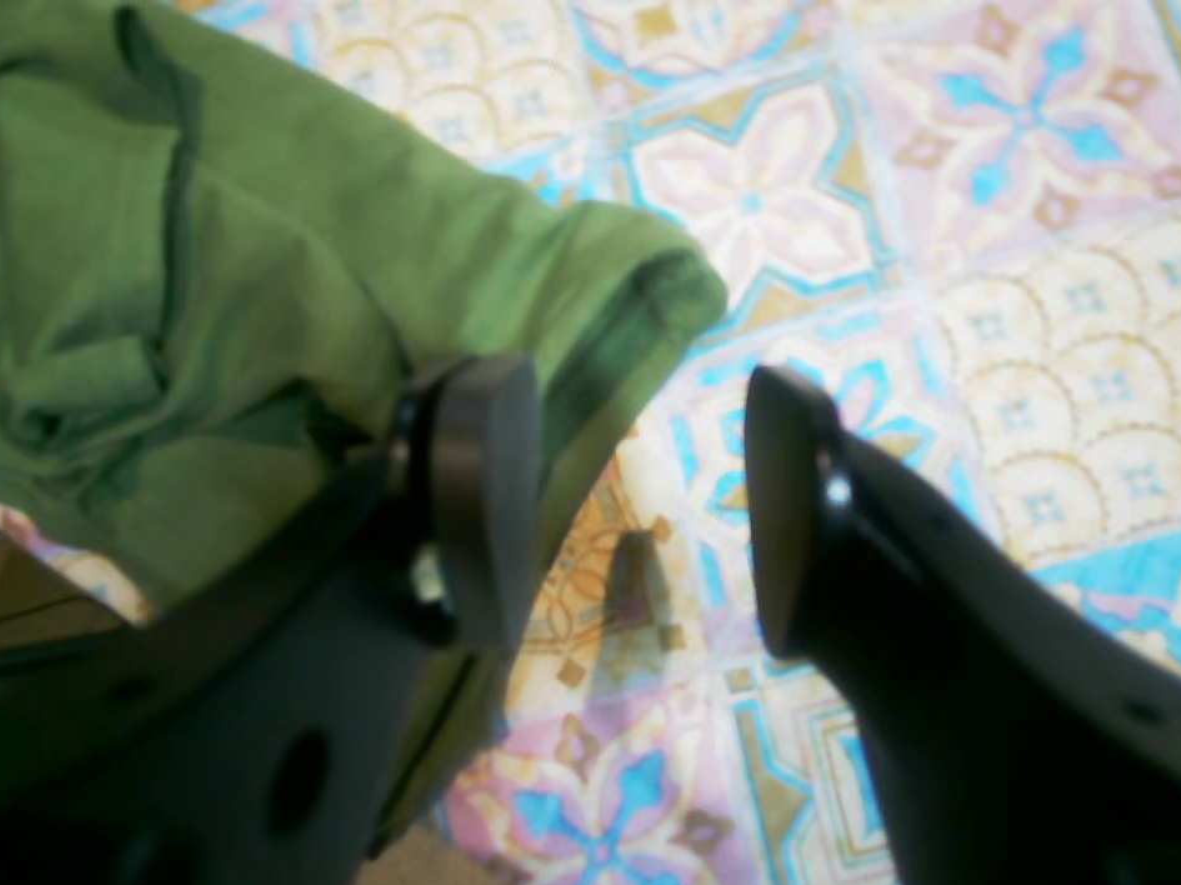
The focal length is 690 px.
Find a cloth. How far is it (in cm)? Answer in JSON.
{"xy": [174, 251], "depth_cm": 20.2}
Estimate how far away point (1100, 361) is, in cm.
20.4
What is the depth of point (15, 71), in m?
0.217
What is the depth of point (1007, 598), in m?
0.066
